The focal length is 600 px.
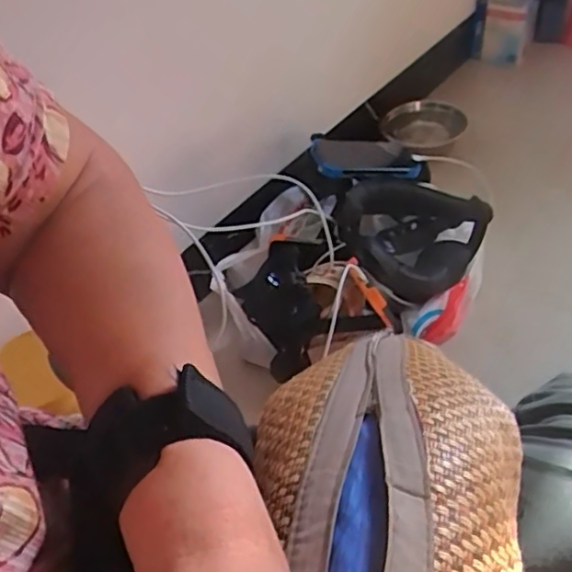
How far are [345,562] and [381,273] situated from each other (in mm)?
571

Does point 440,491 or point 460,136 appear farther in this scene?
point 460,136

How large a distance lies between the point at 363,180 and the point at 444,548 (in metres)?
0.679

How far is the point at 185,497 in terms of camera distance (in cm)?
17.9

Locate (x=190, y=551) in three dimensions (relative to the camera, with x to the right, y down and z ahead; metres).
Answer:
(-0.027, 0.074, 0.167)

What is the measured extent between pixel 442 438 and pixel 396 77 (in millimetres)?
1016

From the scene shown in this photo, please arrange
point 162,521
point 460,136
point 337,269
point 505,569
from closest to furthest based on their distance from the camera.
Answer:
1. point 162,521
2. point 505,569
3. point 337,269
4. point 460,136

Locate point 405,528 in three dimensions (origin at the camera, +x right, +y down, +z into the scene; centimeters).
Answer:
(4.3, 8.7, 21.5)

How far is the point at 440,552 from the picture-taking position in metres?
0.214

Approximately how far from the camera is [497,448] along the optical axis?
10.55 inches

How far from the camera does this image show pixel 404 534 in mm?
213

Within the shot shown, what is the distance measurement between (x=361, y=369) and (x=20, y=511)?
0.580 ft

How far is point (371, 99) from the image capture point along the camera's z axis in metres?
1.124

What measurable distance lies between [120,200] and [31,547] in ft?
0.457

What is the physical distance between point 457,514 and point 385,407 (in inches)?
2.20

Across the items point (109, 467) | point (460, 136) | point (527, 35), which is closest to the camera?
point (109, 467)

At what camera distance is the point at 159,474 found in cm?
18.8

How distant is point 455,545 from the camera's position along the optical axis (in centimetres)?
21.9

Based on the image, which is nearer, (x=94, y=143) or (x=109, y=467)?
(x=109, y=467)

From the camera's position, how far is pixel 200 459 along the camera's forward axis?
0.627 feet

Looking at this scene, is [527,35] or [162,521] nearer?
[162,521]

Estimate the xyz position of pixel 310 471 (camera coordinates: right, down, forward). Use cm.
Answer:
(1.0, 7.8, 25.1)

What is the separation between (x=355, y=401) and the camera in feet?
0.919
